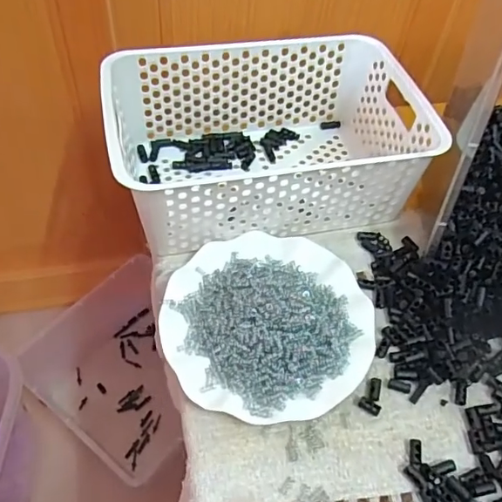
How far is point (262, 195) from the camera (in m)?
0.478
